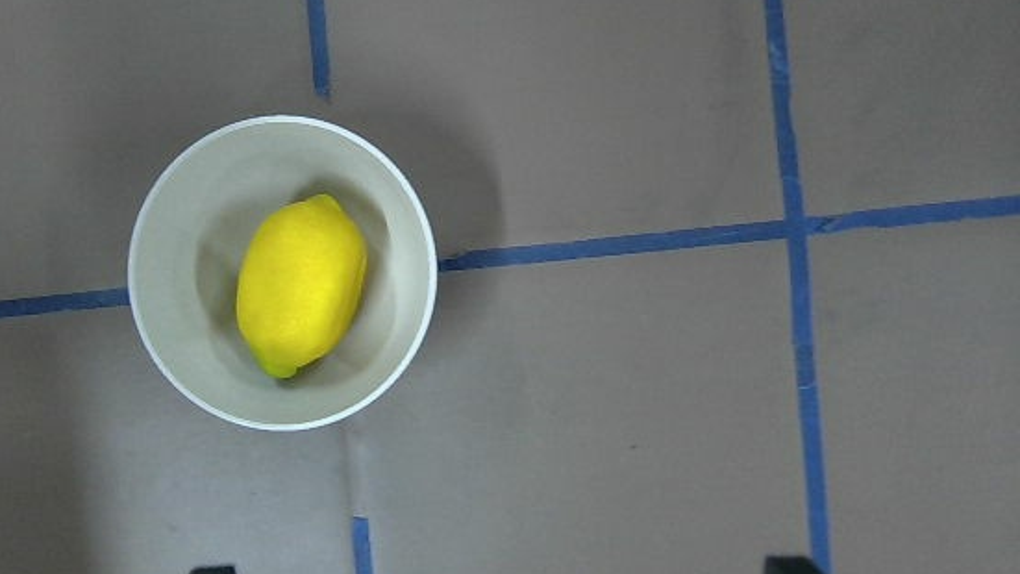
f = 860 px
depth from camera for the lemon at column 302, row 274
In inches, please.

I'd estimate 16.6 inches.

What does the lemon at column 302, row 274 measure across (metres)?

Around 0.075 metres, I'd say.

